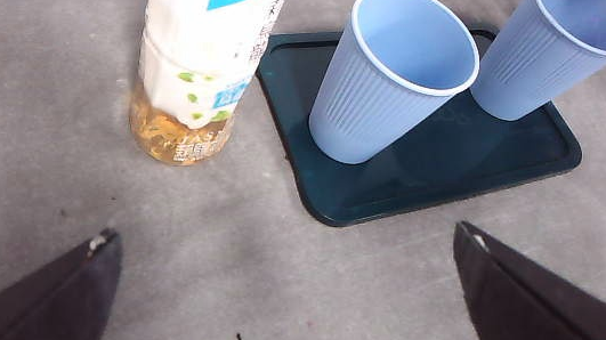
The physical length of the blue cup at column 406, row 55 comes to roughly 116 millimetres.
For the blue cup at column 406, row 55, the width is 72 millimetres.
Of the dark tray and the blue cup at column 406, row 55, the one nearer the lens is the blue cup.
